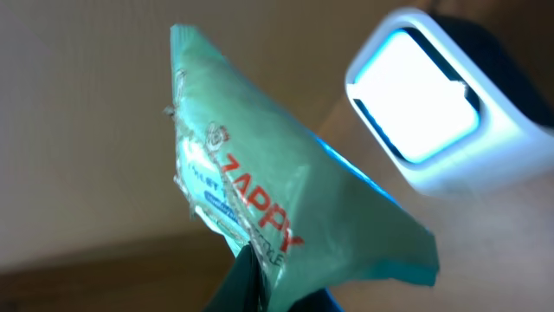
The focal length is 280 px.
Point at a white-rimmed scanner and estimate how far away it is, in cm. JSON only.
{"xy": [453, 109], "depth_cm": 17.0}
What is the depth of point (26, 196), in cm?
43.4
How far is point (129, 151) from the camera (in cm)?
39.2
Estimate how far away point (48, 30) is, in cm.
22.0
